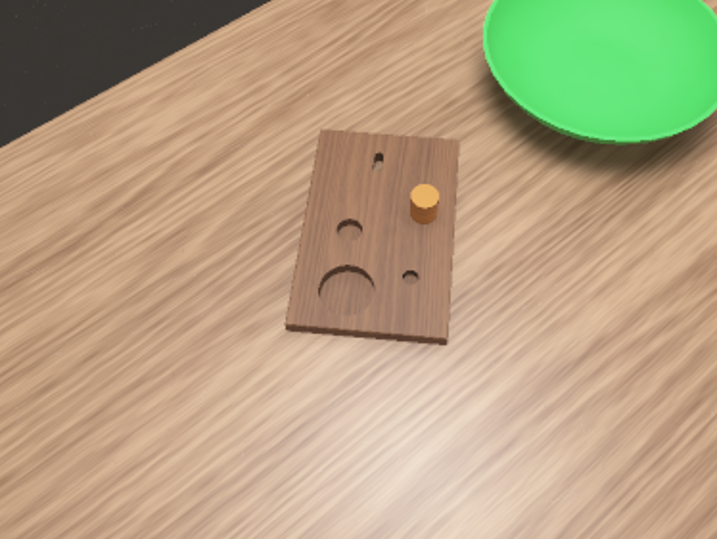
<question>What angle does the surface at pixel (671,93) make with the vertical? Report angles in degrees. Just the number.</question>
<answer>61</answer>
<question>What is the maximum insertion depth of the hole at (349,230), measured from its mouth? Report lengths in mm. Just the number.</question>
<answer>8</answer>
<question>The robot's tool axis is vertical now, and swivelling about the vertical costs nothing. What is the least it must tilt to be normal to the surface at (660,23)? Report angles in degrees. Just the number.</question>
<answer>39</answer>
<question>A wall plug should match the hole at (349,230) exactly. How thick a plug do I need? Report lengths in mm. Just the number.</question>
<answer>16</answer>
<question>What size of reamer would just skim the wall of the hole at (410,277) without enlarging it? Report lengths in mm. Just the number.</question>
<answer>10</answer>
